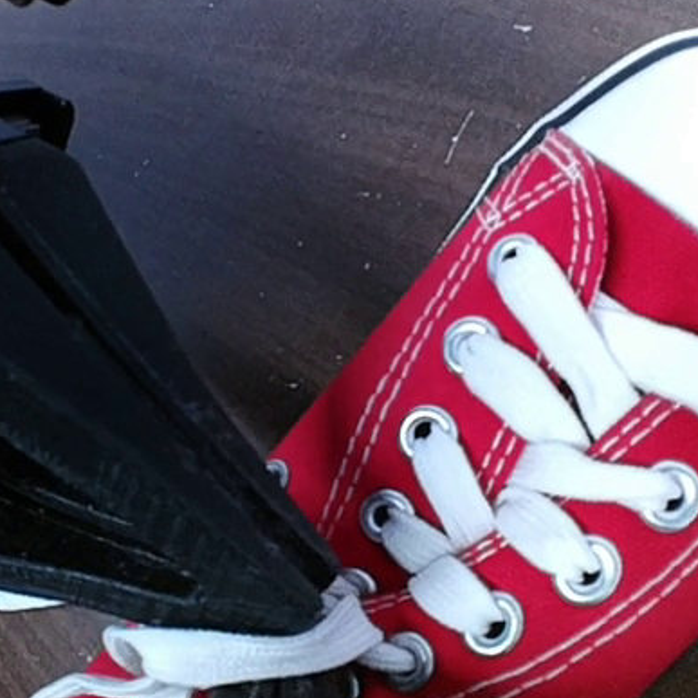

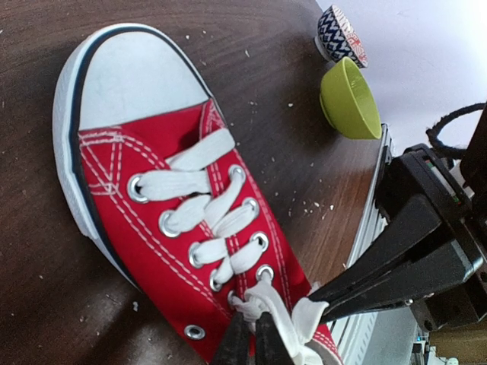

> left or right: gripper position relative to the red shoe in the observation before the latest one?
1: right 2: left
2
